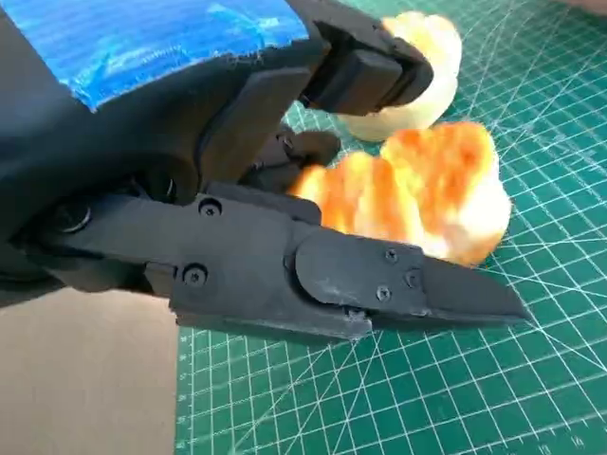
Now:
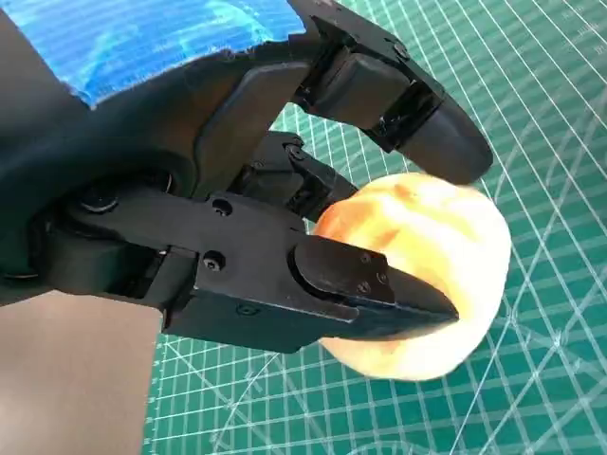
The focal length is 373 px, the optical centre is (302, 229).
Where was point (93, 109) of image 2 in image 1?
on the gripper
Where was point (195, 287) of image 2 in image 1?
on the gripper
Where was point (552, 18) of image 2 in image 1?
out of view
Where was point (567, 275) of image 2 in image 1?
[495, 95]
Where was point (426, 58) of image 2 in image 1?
[392, 15]
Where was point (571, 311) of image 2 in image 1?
[500, 109]
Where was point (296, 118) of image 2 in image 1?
hidden
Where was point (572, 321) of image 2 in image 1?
[501, 113]
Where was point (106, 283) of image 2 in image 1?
on the gripper
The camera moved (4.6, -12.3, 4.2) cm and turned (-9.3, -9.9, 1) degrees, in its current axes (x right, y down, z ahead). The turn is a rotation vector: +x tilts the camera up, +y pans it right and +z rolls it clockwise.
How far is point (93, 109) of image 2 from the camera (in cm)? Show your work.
In image 1: it moves with the camera, so can't triangulate
Depth by eye: about 5.2 cm
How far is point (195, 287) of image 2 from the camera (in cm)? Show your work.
In image 1: it moves with the camera, so can't triangulate
Depth by eye: about 6.3 cm
